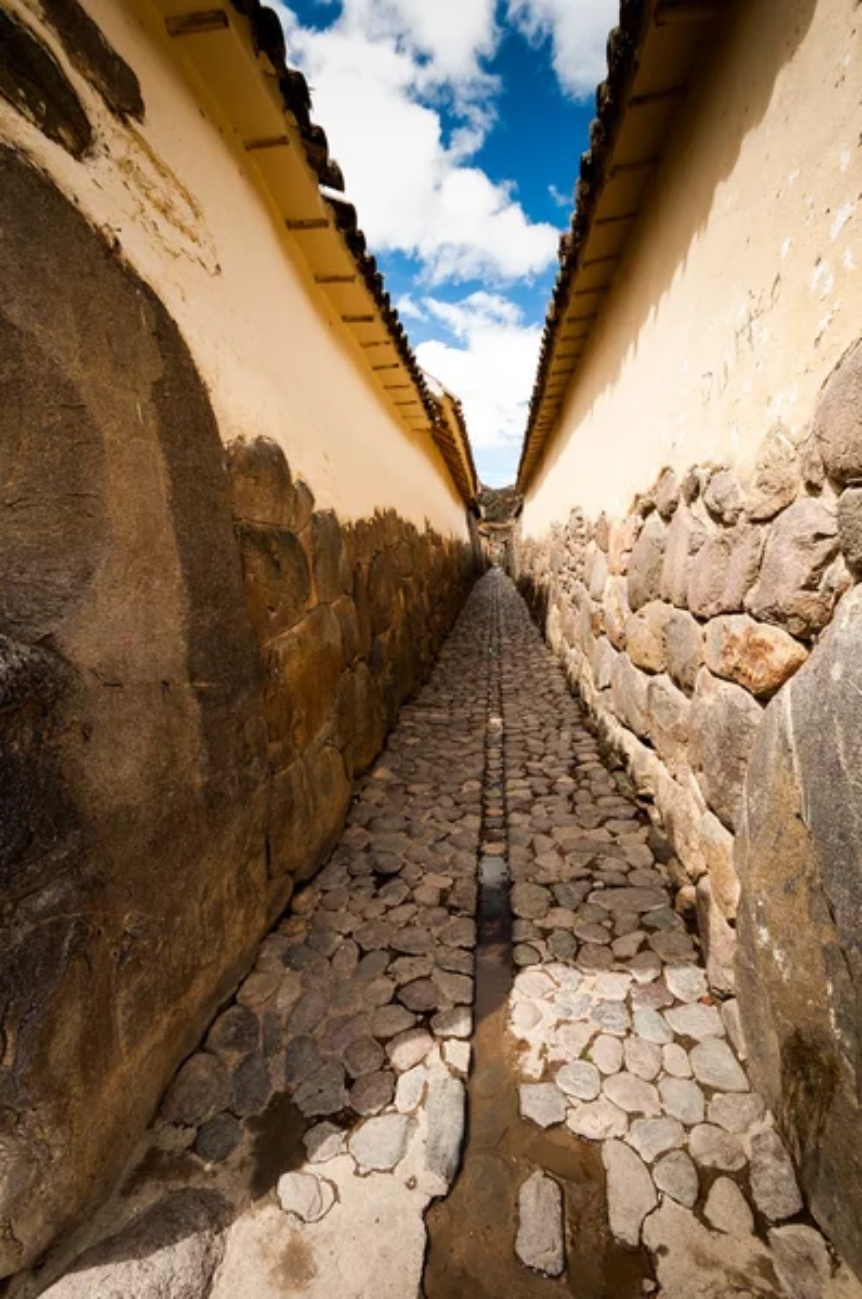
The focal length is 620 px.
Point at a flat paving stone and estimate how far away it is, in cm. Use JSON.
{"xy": [540, 1226], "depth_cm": 128.5}
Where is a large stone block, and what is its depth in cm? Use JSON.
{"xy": [302, 683], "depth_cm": 227.2}
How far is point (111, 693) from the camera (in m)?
1.383
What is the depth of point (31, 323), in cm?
123.7
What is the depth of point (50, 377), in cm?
127.3
